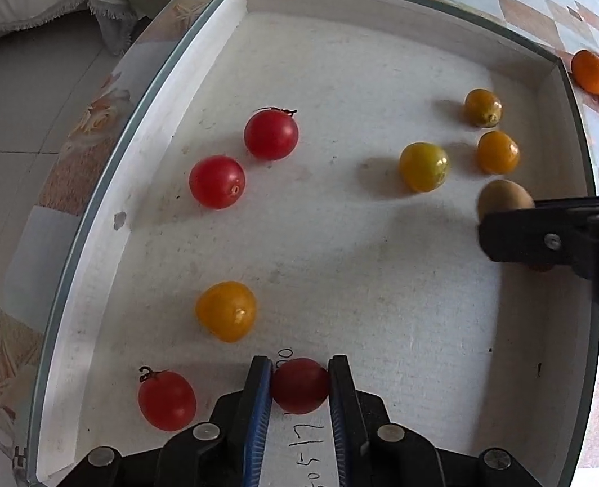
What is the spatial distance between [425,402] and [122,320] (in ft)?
0.42

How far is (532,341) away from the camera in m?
0.13

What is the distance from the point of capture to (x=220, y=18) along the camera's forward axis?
16.4cm

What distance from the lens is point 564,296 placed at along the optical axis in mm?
127

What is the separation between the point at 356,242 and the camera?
0.462 feet

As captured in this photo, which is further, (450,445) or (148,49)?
(148,49)

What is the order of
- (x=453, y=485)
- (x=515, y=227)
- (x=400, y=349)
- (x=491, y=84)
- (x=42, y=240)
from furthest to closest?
(x=491, y=84), (x=42, y=240), (x=400, y=349), (x=515, y=227), (x=453, y=485)

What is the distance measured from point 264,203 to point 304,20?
0.446 feet

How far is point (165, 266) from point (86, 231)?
0.04 metres

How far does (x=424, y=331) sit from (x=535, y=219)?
0.204ft

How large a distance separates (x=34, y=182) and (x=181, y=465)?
1093 mm

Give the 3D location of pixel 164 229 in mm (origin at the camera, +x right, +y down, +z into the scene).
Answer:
(-58, -7, 143)

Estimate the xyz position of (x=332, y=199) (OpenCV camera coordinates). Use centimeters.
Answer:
(1.4, -1.9, 14.7)

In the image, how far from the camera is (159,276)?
13.6 centimetres

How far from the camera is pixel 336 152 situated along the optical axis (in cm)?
15.5

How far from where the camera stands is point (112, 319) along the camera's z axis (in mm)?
131

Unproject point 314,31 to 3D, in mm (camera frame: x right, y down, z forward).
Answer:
(9, -132, 186)

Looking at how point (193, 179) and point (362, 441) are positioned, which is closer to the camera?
point (362, 441)

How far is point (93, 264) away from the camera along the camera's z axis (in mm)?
120

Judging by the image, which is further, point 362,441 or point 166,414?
point 166,414

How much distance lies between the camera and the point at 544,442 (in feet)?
0.34

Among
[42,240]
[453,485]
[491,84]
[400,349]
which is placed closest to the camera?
[453,485]
